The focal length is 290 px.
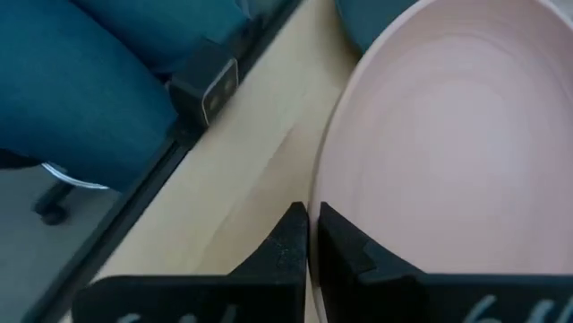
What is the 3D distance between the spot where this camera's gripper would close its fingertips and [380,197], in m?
0.036

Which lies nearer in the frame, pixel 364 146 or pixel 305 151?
pixel 364 146

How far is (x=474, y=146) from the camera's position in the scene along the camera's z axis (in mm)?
137

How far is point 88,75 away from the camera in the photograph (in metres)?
0.328

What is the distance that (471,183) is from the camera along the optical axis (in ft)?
0.451

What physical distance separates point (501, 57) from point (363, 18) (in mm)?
182

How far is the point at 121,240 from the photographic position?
200 millimetres

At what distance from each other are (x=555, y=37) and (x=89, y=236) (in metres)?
0.287

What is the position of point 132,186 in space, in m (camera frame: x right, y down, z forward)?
(-0.111, 0.016, 0.214)

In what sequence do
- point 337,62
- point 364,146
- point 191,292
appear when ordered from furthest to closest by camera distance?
point 337,62 > point 364,146 > point 191,292

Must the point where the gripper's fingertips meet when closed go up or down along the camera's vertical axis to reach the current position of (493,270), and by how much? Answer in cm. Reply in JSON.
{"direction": "down", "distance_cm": 3.4}

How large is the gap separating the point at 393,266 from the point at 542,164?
0.451 ft

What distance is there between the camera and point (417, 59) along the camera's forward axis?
0.406 feet

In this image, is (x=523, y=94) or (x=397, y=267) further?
(x=523, y=94)

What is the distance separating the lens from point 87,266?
7.56 inches

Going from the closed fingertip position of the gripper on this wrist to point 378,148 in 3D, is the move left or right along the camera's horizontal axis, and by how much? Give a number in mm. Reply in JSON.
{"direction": "right", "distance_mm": 30}

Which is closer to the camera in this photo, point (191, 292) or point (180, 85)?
point (191, 292)

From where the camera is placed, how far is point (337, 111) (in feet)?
0.369

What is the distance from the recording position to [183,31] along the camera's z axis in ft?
1.252

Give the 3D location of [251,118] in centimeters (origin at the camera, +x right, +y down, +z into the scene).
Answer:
(-2.7, -3.7, 24.4)

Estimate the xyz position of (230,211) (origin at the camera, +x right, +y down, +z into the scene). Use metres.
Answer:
(-0.040, 0.036, 0.220)

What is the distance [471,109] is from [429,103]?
0.078 ft

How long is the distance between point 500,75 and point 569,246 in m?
0.093

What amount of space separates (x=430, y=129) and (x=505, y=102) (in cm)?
4.4

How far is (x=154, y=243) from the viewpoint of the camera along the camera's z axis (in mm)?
203

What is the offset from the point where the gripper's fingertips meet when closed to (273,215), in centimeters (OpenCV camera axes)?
(-1.9, 2.2, 11.7)

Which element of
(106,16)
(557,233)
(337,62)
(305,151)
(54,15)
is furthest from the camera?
(106,16)
